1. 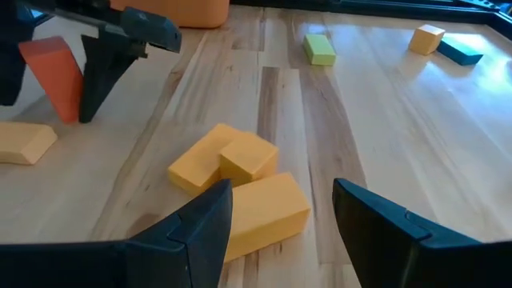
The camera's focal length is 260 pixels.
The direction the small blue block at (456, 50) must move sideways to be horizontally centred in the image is left.
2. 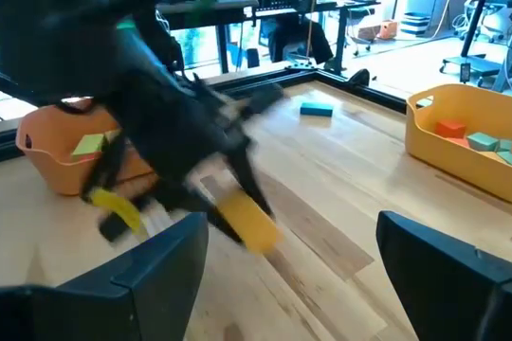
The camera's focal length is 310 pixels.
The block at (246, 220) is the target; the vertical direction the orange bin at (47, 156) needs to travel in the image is down.
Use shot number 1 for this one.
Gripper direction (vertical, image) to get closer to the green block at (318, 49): up.
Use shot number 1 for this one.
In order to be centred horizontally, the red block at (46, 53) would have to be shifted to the right.
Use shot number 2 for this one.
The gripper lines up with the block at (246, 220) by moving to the left.
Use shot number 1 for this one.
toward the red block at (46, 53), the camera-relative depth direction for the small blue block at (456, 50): closer
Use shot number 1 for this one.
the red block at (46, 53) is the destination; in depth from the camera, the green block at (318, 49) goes closer
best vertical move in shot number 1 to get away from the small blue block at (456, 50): down
